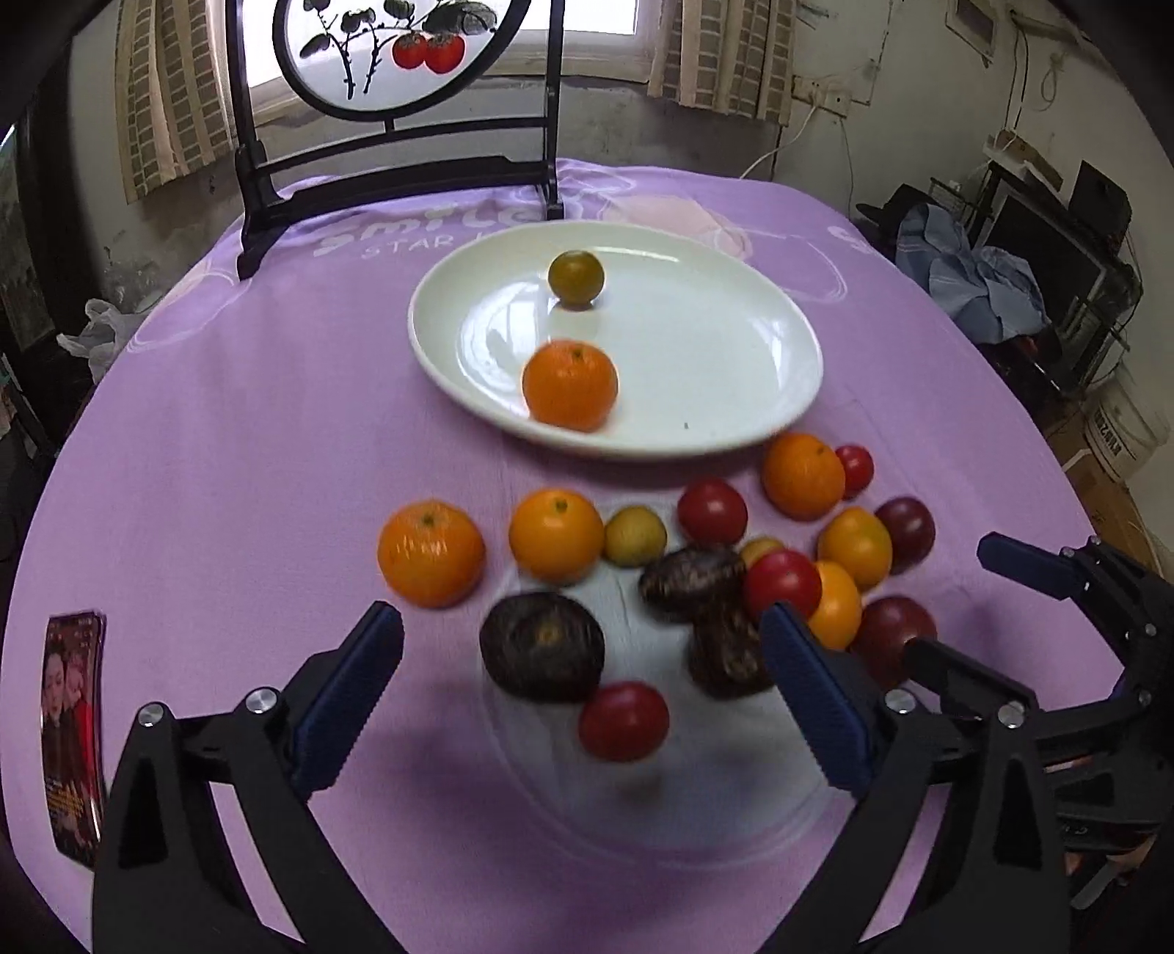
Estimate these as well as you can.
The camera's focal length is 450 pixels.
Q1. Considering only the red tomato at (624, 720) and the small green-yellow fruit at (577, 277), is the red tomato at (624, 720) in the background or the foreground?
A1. The foreground

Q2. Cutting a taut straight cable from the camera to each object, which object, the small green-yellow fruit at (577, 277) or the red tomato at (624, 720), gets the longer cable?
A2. The small green-yellow fruit

